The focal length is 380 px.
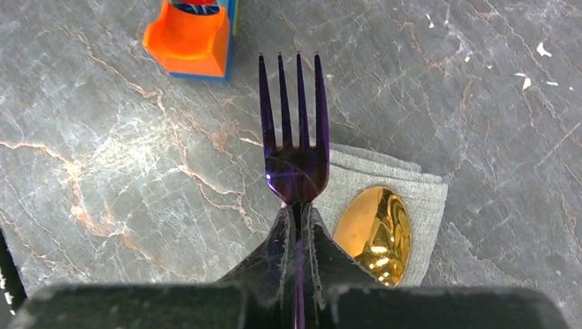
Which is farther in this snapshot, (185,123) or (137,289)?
(185,123)

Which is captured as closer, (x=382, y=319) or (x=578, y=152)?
(x=382, y=319)

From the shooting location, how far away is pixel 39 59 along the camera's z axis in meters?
0.232

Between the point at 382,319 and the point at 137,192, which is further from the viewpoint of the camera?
the point at 137,192

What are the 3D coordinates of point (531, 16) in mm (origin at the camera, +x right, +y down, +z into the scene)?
(158, -97, 245)

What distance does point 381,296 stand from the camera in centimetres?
3.3

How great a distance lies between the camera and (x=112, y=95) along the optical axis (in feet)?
0.760

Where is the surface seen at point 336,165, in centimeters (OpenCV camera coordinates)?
(2.4, 0.1, 20.0)

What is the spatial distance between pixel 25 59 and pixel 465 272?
29.5 cm

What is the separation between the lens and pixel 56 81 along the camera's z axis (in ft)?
0.759

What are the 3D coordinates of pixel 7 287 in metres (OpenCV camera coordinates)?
(-0.162, 0.071, 0.221)

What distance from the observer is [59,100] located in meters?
0.230

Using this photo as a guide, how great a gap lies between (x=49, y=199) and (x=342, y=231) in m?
0.170

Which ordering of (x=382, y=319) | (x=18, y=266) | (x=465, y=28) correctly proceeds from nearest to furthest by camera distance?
(x=382, y=319) → (x=18, y=266) → (x=465, y=28)

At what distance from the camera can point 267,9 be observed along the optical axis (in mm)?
239

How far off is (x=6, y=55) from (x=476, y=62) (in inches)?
11.31

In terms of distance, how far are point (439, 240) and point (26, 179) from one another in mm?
249

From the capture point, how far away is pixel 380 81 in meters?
0.238

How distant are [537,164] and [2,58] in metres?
0.334

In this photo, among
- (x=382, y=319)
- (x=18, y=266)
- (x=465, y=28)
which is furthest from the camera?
(x=465, y=28)

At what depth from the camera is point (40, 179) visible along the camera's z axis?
22.6 cm

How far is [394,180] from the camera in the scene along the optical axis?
7.85 inches

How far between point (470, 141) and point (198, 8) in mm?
177
